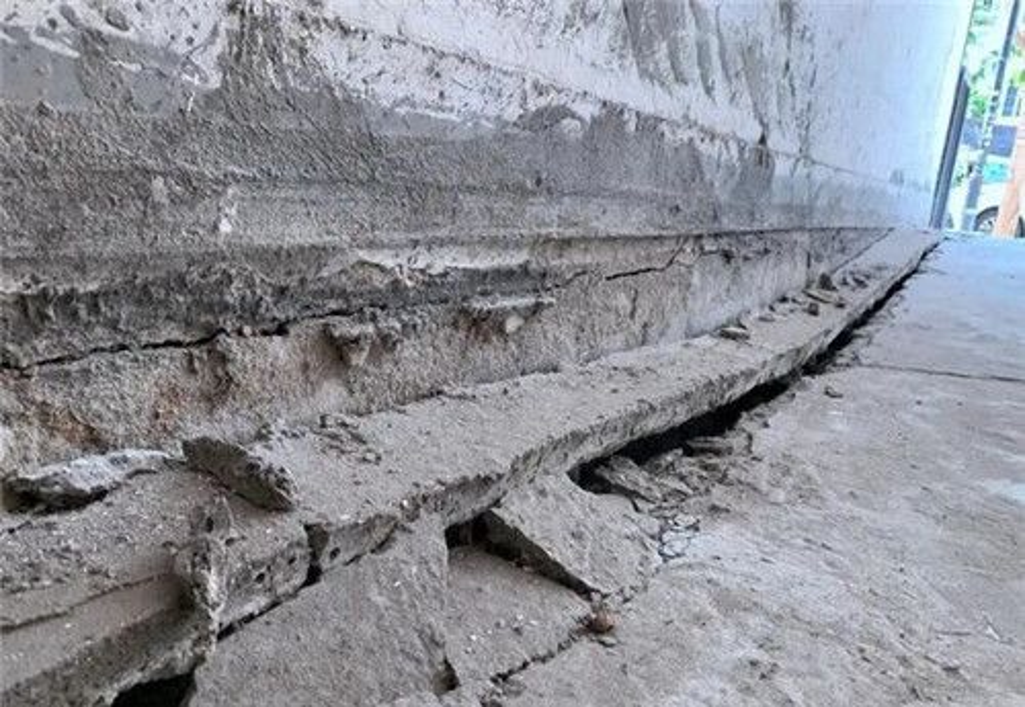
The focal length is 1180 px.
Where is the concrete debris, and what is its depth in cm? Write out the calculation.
Position in the image: (343, 636)
Edge pixels: (191, 703), (445, 589)
Size in the image = √((445 − 191)² + (703 − 589)²) = 278 px
Actual size ≈ 21.3 cm
Distance = focal length × actual size ÷ size in the image = 1180 × 21.3 ÷ 278 = 90.4 cm
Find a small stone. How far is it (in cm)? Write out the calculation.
Position in the image: (85, 478)
Edge pixels: (15, 492), (169, 458)
Size in the image = √((169 − 15)² + (492 − 458)²) = 158 px
Actual size ≈ 12.2 cm
Distance = focal length × actual size ÷ size in the image = 1180 × 12.2 ÷ 158 = 91.1 cm
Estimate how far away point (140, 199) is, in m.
0.95
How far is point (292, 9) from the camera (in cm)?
101.4
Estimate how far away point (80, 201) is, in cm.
91.7
